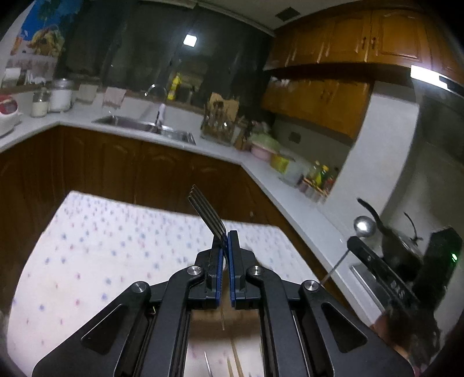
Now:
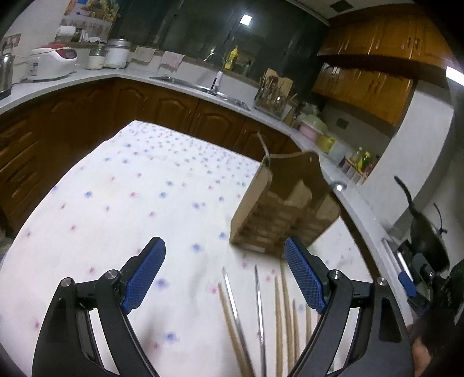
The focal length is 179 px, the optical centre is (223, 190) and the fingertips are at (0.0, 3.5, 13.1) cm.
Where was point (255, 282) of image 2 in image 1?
[207, 369]
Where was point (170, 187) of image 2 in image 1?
[109, 285]
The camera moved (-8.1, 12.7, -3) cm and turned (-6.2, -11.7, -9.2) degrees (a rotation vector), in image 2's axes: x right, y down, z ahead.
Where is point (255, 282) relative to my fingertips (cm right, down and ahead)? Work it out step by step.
In image 1: (207, 369)
Lens distortion: too large to triangulate
Depth ≈ 24.8 cm
Right of the camera ≈ 5.0 cm
Down from the camera ≈ 14.4 cm
From the fingertips = (right, down, depth) − fingertips = (5.0, 14.4, 24.8) − (0.0, 3.5, 13.1) = (5.0, 10.9, 11.7) cm
Between the fingers? no
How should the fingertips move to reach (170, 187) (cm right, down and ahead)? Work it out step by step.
In image 1: (109, 285)
Lens distortion: too large to triangulate
Depth ≈ 34.1 cm
Right of the camera ≈ -10.5 cm
Down from the camera ≈ -0.6 cm
From the fingertips = (right, down, depth) − fingertips = (-10.5, -0.6, 34.1) − (0.0, 3.5, 13.1) = (-10.5, -4.1, 21.0) cm
Between the fingers? no
